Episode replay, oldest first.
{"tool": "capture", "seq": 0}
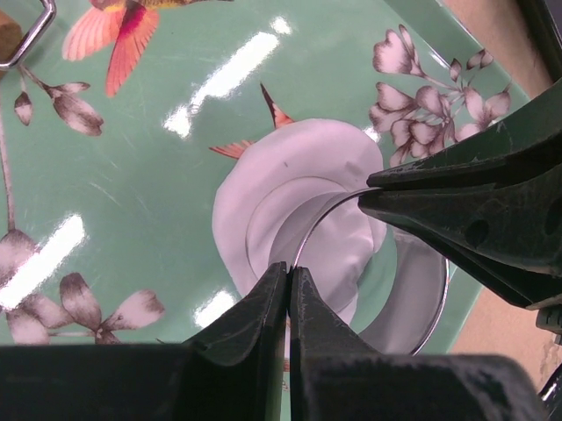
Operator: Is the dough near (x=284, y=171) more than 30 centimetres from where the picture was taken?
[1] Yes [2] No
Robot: 2
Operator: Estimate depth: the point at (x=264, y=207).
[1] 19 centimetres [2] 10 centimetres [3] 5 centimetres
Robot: 1
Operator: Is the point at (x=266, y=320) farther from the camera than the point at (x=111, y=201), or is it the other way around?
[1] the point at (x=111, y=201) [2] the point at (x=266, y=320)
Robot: 1
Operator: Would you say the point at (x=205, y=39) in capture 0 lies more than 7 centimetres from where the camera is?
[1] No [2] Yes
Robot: 2
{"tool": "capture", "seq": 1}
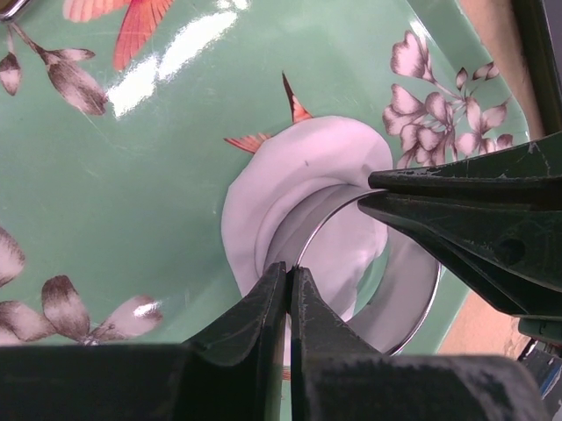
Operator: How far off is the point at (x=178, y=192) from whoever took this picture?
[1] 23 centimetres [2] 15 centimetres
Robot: 2
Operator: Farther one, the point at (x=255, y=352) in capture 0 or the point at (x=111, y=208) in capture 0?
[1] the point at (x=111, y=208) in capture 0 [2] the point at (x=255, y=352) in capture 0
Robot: 1
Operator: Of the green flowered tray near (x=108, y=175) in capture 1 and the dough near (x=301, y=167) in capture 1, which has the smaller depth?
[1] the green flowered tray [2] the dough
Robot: 1
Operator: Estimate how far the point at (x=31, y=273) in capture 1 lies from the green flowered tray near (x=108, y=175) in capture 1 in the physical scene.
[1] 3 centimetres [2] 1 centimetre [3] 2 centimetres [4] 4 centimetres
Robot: 4
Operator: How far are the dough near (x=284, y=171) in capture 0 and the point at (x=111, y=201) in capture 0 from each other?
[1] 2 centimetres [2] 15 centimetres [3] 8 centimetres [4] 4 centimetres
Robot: 3
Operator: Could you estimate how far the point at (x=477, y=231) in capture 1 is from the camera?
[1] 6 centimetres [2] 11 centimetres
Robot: 2
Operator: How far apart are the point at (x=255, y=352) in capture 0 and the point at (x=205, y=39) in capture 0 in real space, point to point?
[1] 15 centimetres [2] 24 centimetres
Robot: 1
